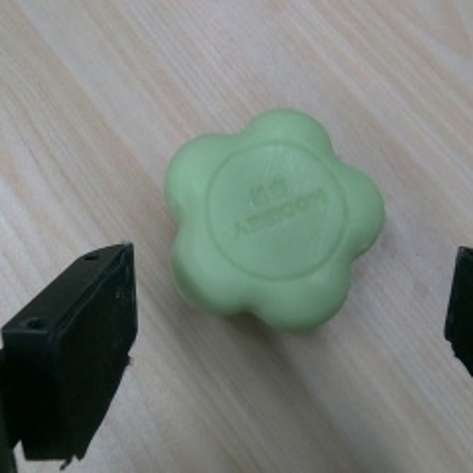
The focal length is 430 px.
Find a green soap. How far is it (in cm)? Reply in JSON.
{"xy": [276, 209], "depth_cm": 11.6}
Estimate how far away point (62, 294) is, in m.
0.07
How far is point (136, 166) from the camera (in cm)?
15.0
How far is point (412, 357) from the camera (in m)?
0.15
